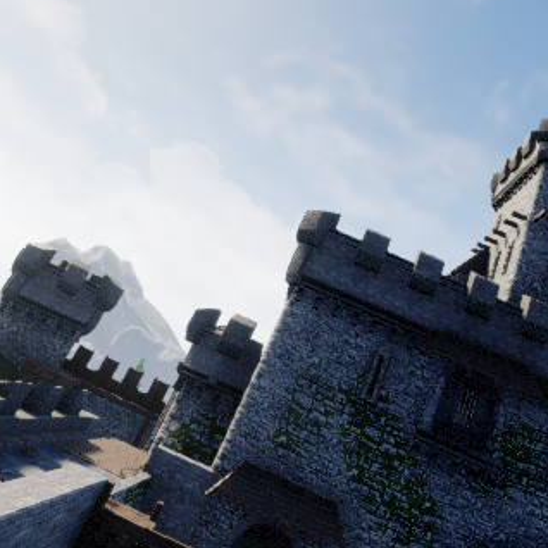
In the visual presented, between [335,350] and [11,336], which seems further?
[11,336]

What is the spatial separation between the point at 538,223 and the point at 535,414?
13.6 metres

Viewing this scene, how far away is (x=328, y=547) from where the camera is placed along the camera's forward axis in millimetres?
26029

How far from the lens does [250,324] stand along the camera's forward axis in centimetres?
3245

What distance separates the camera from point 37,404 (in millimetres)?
21989

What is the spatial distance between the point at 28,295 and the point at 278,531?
23288 mm

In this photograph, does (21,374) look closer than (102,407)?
Yes

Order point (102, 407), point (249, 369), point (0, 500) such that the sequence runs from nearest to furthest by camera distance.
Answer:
point (0, 500), point (249, 369), point (102, 407)

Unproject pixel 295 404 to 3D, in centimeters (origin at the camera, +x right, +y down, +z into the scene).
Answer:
(127, 575, 2732)

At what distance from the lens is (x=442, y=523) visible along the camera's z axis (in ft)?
85.4

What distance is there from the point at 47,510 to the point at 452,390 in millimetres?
19580

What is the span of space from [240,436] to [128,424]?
17165 mm

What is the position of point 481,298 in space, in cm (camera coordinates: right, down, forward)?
(1052, 121, 2715)

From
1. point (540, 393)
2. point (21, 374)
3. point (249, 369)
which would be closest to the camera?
point (540, 393)

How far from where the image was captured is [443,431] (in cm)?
2717

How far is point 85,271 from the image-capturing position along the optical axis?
4116cm

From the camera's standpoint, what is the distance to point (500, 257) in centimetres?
3834

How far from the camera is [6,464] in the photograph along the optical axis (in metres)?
19.0

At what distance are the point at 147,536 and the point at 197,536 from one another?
10466 millimetres

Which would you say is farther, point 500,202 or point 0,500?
point 500,202

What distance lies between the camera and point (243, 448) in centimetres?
2699

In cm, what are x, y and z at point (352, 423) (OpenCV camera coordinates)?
(387, 664, 2704)

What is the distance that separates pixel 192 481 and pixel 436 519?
35.5 feet
